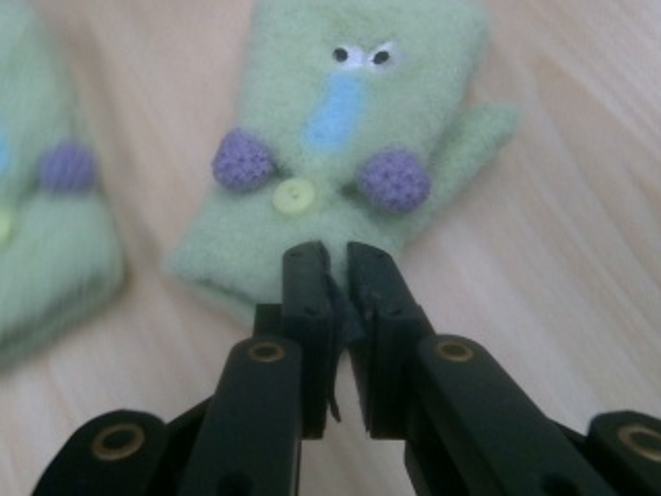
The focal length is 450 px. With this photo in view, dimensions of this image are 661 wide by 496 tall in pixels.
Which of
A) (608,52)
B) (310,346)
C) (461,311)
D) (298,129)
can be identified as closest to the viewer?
(310,346)

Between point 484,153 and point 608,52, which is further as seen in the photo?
point 608,52

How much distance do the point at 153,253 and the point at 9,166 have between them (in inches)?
1.84

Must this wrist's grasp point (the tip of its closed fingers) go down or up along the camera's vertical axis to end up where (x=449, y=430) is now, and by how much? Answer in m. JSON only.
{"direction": "down", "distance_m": 0.017}

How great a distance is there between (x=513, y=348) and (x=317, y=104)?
86 millimetres

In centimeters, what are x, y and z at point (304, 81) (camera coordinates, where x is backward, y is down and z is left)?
(-11.1, -4.1, 0.7)

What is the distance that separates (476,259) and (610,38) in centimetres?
8.9

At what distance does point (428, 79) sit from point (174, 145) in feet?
0.272

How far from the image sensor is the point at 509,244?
0.138 m

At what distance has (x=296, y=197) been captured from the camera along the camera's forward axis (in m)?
0.099

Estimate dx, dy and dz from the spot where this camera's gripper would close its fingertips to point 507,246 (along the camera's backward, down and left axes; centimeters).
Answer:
(-2.5, -0.7, -5.3)

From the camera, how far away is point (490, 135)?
116 millimetres

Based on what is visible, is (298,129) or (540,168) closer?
(298,129)

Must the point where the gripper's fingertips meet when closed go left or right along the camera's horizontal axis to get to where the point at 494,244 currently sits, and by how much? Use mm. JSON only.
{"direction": "right", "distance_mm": 50}

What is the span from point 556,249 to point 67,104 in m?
0.154

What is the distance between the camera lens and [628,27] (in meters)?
0.156

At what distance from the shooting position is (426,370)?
2.60 inches

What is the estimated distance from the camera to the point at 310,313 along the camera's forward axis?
73 mm

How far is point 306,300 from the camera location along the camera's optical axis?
0.249 feet

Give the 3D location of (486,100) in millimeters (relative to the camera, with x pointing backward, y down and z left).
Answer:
(-150, -48, -50)

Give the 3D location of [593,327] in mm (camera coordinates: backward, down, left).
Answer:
(-132, 22, -73)

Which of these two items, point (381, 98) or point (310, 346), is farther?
point (381, 98)

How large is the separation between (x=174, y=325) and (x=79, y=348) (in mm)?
30

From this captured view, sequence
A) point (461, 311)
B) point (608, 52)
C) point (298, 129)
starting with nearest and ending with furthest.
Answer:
point (298, 129), point (461, 311), point (608, 52)

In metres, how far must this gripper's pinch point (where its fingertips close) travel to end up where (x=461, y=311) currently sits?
0.045

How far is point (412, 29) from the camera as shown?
11.7cm

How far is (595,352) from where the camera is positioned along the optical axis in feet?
0.428
